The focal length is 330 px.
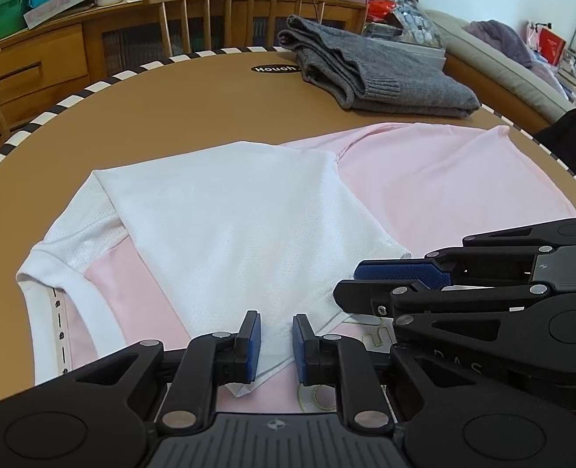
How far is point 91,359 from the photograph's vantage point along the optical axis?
5.45 inches

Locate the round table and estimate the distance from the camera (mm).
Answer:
[141, 115], 304 mm

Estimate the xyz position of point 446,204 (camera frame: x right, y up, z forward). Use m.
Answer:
(0.137, 0.026, 0.262)

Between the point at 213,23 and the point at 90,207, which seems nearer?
the point at 90,207

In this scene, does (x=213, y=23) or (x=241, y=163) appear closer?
(x=241, y=163)

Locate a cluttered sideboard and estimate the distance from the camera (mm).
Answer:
(53, 49), 509 mm

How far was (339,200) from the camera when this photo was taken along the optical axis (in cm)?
23.7

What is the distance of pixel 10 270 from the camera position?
0.540ft

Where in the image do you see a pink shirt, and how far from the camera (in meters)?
(427,185), 0.277 meters

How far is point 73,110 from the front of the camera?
1.001 feet

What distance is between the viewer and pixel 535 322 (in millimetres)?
76

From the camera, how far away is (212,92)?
35.3 centimetres

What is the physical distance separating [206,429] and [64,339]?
0.449 feet

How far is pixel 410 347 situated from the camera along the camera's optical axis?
4.08 inches

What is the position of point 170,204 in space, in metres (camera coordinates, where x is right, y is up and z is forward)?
(-0.079, 0.020, 0.211)

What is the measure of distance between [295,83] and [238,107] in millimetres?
108

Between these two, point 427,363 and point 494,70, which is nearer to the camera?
point 427,363

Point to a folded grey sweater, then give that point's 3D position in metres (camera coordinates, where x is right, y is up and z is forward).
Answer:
[375,79], at (0.098, 0.172, 0.331)

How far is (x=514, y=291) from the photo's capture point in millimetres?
96

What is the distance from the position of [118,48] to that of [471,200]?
2.745 ft

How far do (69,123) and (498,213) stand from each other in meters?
0.446
